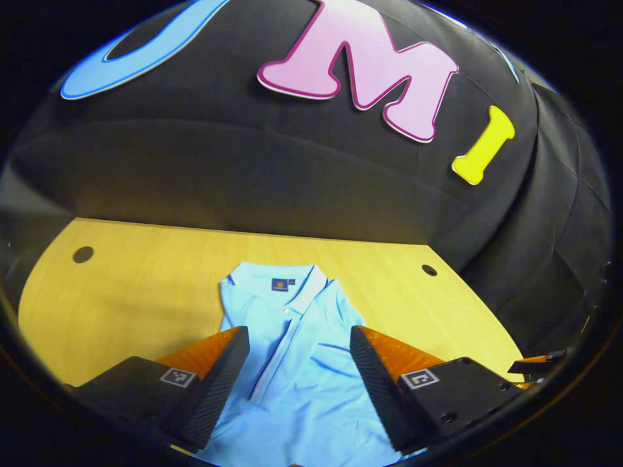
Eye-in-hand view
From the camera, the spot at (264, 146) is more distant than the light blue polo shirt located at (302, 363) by 8.2 cm.
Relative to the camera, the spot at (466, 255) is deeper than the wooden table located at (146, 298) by 49.8 cm.
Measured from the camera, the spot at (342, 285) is 37.0 cm away.
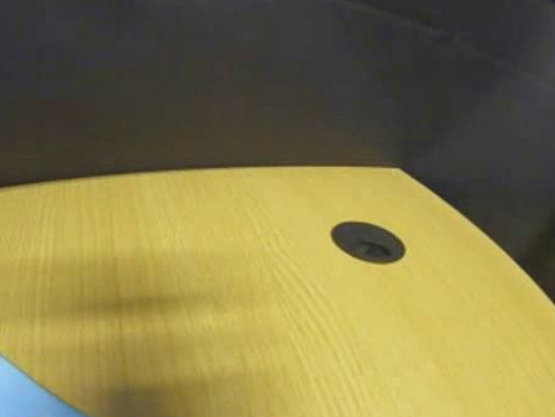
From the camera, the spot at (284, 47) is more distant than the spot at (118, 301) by 9.1 cm.
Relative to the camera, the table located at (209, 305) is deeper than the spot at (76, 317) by 2.9 cm.
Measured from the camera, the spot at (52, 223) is 24.1 cm away.
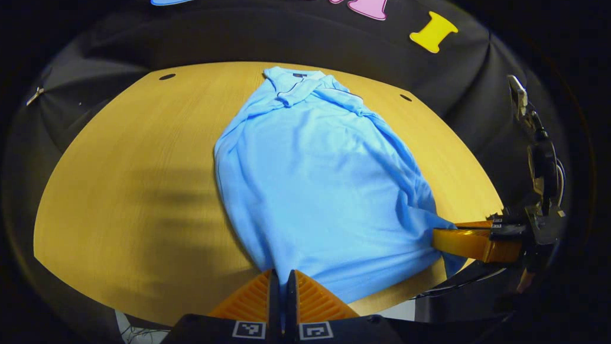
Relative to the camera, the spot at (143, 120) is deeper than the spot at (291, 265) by 11.0 cm.
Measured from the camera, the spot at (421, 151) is 35.3 cm away.
